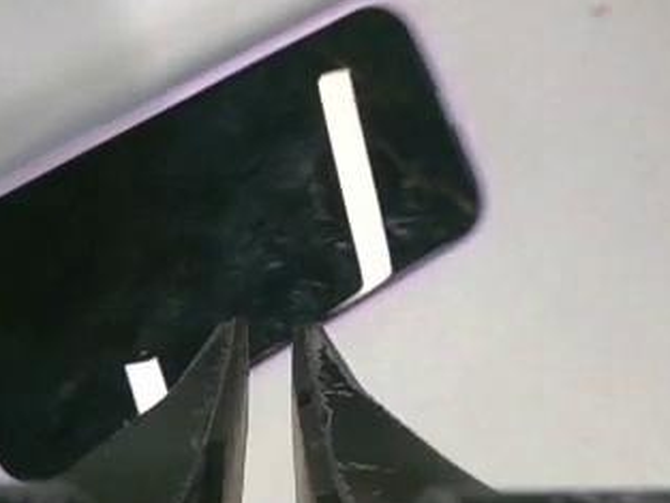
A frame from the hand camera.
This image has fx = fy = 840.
Where along the depth axis is the spot at (54, 9), counting from the camera?

0.20 m.

Where along the depth axis is the spot at (99, 232), counting from the camera?

0.20 m.

Where along the depth axis is the spot at (362, 200), counting from the camera?

0.22 m.

Where along the depth axis is the spot at (176, 279), counting from the camera?

0.21 m.

Where along the depth axis is the spot at (435, 328), counting from the camera?

0.24 m.

Where along the depth axis is the spot at (576, 50), counting from the camera?

0.24 m.

Depth reading at the spot at (225, 416)?

0.11 m.

Taking depth into account, what's the distance between the spot at (435, 328) and the spot at (576, 50)?

0.09 m.

